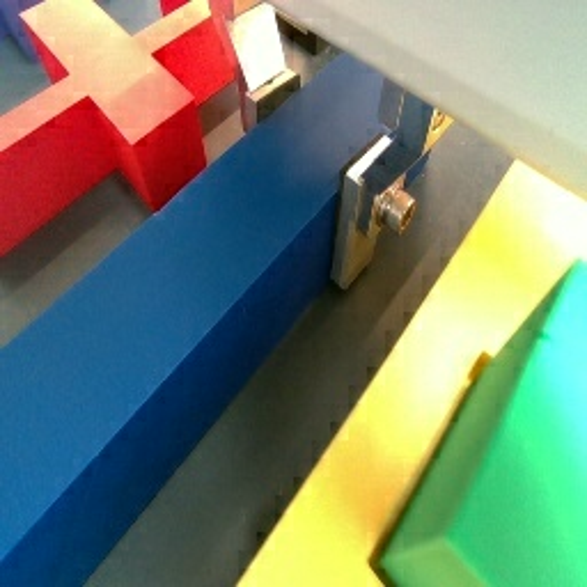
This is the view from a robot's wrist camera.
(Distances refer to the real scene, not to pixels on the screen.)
(1) How far off is the point at (161,246) from the point at (72,255)? Round it. Write numbers in words.
Solution: six centimetres
(2) depth from camera for the point at (294,377)
Round it. Write numbers in words.
Solution: thirteen centimetres
(3) Guess how far the point at (161,246) is from the lens. Round it. Write numbers in words.
Solution: eleven centimetres
(4) What is the direct line distance between the point at (166,225) and the point at (102,354)? Round it. Write numbers in words.
Solution: four centimetres
(5) How far off is the point at (345,441) from whoever took this picture? Round it. Write numbers in words.
Solution: seven centimetres
